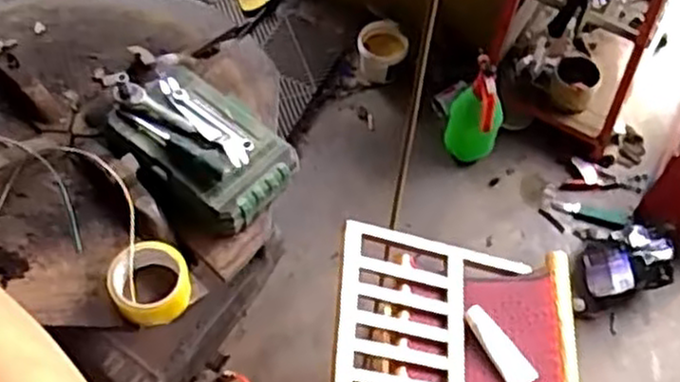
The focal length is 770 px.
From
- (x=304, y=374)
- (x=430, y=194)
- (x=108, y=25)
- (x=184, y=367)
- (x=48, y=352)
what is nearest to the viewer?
(x=48, y=352)

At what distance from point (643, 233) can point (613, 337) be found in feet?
0.74

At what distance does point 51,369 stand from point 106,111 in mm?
662

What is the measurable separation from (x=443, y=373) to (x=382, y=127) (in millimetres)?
744

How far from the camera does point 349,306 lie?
1.22 metres

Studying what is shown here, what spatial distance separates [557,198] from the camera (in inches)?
69.50

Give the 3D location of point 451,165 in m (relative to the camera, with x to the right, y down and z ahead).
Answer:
(0.263, -0.060, 1.795)

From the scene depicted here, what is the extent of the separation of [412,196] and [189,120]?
0.80 meters

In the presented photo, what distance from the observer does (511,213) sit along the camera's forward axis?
5.673 feet

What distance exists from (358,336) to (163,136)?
0.46 metres

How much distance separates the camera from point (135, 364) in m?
1.15

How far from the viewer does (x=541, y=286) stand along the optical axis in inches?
50.97

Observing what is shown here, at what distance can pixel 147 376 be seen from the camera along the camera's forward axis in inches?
45.78

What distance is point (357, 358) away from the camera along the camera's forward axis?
1.18 meters

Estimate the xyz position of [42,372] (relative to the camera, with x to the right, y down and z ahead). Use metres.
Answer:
(-0.148, 0.090, 0.384)

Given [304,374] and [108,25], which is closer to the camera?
[108,25]

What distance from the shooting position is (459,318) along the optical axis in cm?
127.0

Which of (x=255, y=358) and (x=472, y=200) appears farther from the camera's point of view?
(x=472, y=200)

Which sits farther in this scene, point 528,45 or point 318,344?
point 528,45

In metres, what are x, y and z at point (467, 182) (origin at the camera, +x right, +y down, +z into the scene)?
(0.295, -0.020, 1.757)

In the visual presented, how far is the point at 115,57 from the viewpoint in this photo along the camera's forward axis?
1072 millimetres

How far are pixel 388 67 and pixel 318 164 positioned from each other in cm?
28.5

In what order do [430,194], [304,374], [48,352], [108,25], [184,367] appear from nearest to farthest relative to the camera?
[48,352]
[108,25]
[184,367]
[304,374]
[430,194]
